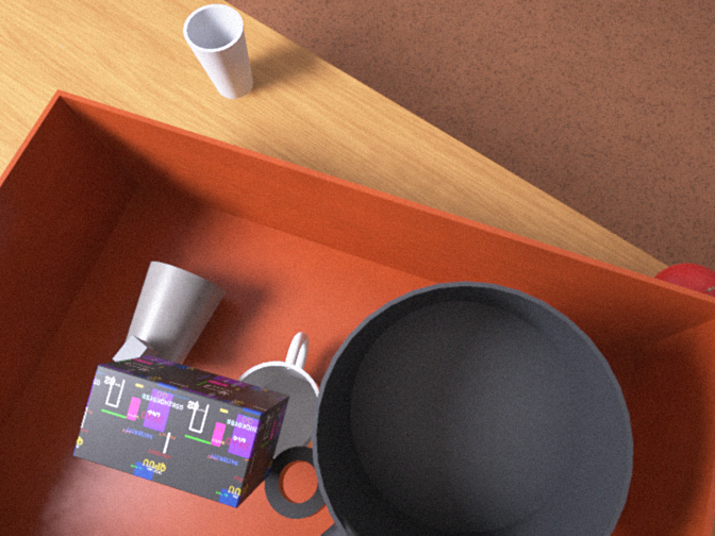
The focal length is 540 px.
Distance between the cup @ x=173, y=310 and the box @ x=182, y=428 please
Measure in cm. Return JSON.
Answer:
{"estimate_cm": 16.8}
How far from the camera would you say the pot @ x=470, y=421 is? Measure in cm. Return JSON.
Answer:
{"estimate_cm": 44.3}
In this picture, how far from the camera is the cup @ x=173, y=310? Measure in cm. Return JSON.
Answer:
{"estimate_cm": 52.0}
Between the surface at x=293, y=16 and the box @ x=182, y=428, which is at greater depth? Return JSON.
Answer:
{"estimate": "surface at x=293, y=16"}
